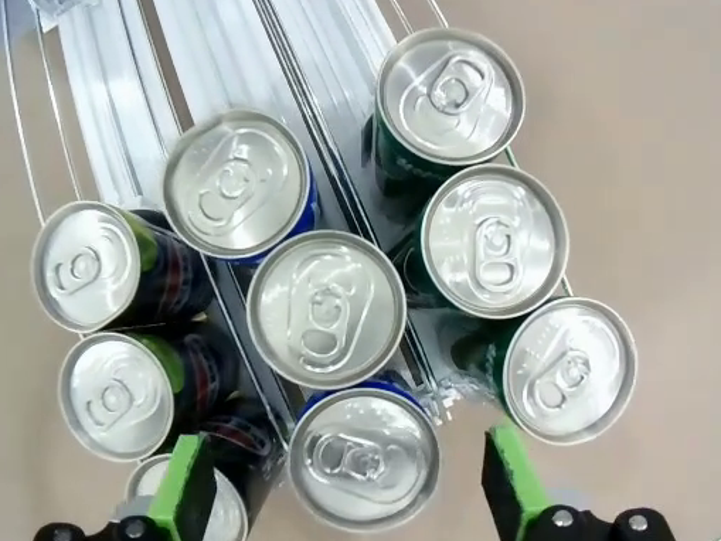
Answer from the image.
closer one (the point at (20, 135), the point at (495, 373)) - The point at (495, 373).
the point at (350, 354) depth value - 16.3 centimetres.
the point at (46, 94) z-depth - 30.8 centimetres.
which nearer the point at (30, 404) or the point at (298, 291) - The point at (298, 291).
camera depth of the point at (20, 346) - 30.2 centimetres.
